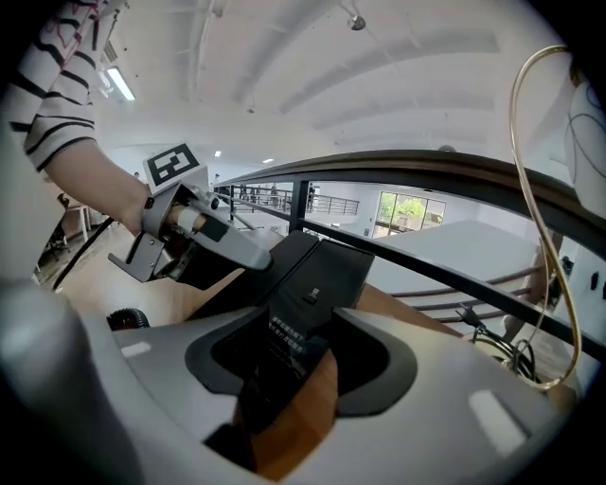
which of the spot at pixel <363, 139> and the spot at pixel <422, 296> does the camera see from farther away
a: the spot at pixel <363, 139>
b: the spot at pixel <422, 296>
a
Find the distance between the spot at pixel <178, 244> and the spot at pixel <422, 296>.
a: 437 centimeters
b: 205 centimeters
b
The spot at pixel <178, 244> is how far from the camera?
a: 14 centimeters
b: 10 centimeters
a
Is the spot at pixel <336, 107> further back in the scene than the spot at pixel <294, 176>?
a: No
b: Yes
b
